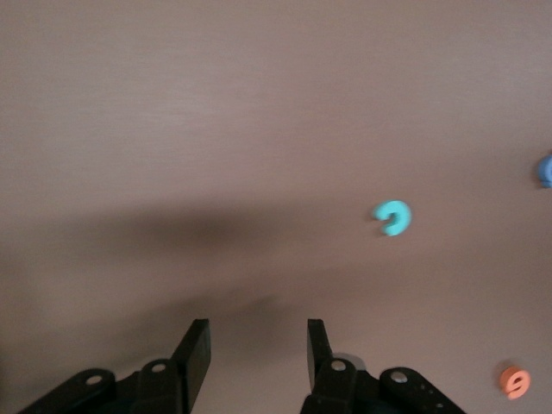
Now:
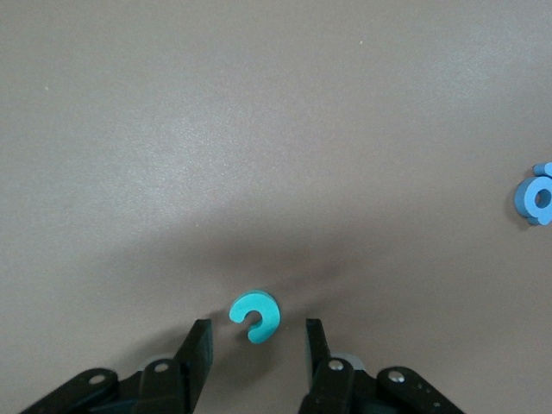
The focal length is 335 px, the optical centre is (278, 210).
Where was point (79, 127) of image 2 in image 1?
[285, 22]
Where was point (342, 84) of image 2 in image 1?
[461, 51]
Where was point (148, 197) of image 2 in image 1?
[319, 91]
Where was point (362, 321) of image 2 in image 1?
[428, 222]
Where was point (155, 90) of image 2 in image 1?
[343, 12]
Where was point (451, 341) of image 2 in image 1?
[475, 252]
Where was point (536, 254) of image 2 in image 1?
[539, 208]
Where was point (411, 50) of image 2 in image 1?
[509, 41]
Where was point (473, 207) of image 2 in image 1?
[513, 164]
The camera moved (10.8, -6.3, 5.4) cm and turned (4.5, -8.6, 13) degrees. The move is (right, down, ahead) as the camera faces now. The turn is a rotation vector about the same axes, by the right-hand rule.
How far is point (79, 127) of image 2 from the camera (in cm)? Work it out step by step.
Match in image 1: (285, 22)
Lens distortion: small
Without the rotation = (285, 22) rotated by (-4.5, 8.6, -13) degrees = (296, 52)
Parallax in x = 296 - 79 = 217 px
Pixels from centre = 296 - 278 = 18 px
Depth = (focal length · move right - pixels from centre · move ahead) / parallax = (335 · 10.8 - 18 · 5.4) / 217 = (3618 - 97.2) / 217 = 3520.8 / 217 = 16.2 cm
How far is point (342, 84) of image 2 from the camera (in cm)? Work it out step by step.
Match in image 1: (461, 51)
Lens distortion: small
Without the rotation = (461, 51) rotated by (-4.5, 8.6, -13) degrees = (481, 25)
Parallax in x = 481 - 342 = 139 px
Pixels from centre = 481 - 278 = 203 px
Depth = (focal length · move right - pixels from centre · move ahead) / parallax = (335 · 10.8 - 203 · 5.4) / 139 = (3618 - 1096.2) / 139 = 2521.8 / 139 = 18.1 cm
